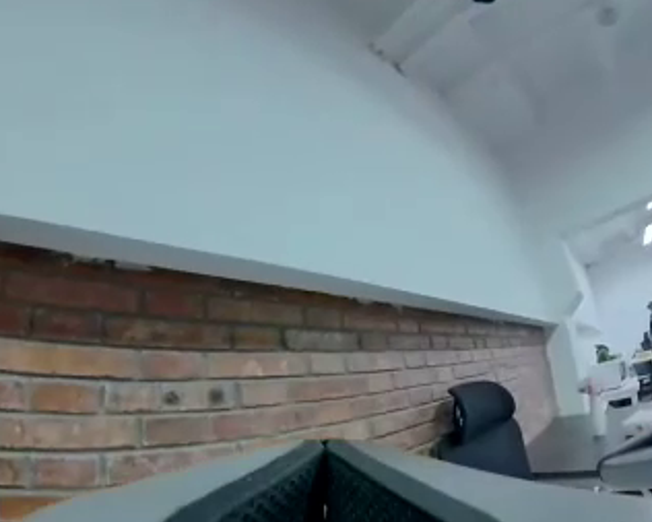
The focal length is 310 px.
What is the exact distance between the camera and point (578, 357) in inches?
80.16

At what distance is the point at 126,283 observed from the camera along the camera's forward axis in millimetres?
513

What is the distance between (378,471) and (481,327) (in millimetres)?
1531

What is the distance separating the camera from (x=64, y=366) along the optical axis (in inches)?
15.47

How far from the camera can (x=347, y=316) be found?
0.84 metres

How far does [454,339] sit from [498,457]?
47.6 cm

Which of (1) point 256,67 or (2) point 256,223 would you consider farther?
(1) point 256,67

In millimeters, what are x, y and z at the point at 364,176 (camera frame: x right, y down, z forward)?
(113, -251, 909)

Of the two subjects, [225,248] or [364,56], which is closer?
[225,248]

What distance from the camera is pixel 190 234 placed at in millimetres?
485

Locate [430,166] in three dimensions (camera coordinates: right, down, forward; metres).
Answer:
(0.456, -0.422, 1.320)

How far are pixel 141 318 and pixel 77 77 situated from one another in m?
0.47

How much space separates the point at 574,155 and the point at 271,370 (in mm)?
3009

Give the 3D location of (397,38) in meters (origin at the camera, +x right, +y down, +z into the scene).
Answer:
(0.379, -1.193, 1.472)

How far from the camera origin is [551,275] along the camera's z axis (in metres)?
2.23

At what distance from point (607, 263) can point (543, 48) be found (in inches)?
184.05

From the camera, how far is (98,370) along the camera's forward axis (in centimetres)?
42.5

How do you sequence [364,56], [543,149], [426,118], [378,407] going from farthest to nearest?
[543,149]
[426,118]
[364,56]
[378,407]

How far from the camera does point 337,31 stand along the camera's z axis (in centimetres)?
131.2

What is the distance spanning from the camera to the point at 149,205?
45.6 centimetres

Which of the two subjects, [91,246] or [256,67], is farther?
[256,67]

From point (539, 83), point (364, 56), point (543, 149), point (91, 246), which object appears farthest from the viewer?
point (543, 149)

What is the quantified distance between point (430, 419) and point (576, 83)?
3.08 m
